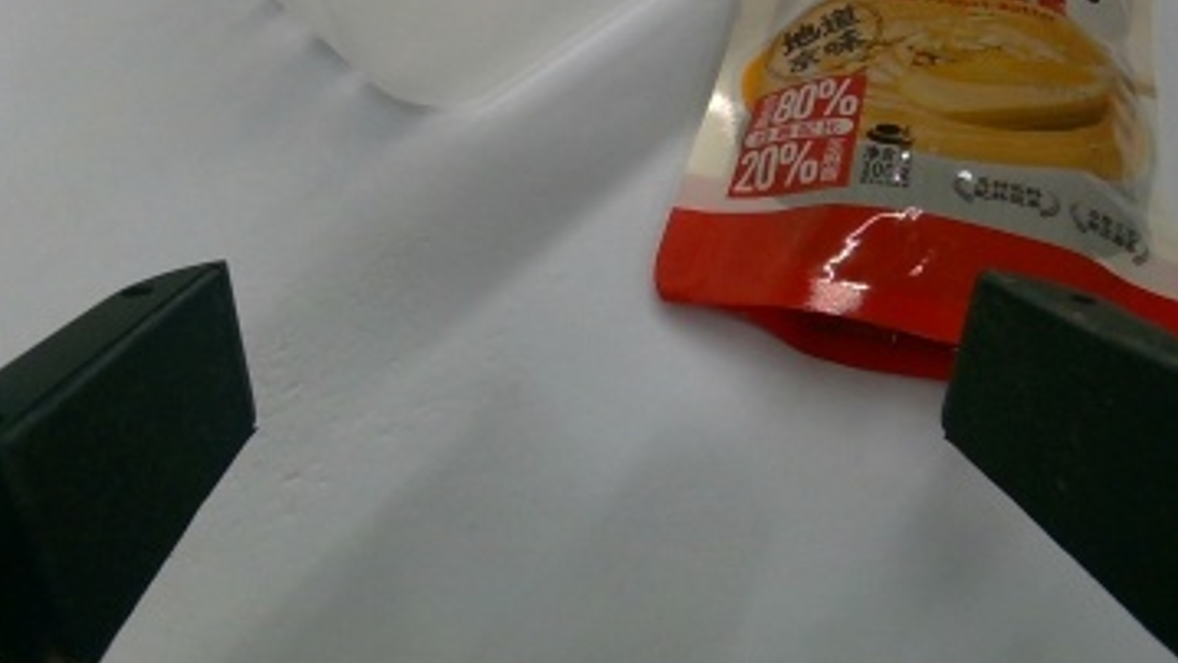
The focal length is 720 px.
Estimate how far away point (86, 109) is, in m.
0.187
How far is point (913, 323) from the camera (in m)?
0.118
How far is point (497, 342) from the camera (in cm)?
14.2
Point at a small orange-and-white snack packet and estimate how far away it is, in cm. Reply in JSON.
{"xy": [936, 123], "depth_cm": 13.4}
